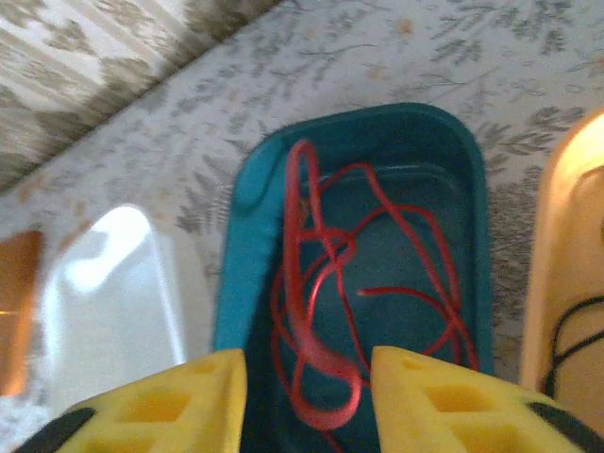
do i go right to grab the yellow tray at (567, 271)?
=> Yes
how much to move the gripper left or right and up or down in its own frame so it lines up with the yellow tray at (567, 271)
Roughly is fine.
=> Right by 0.15 metres, then down by 0.04 metres
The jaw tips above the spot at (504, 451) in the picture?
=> Yes
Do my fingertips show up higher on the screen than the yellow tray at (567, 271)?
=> No
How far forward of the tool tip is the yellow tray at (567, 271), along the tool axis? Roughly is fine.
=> 0.10 metres
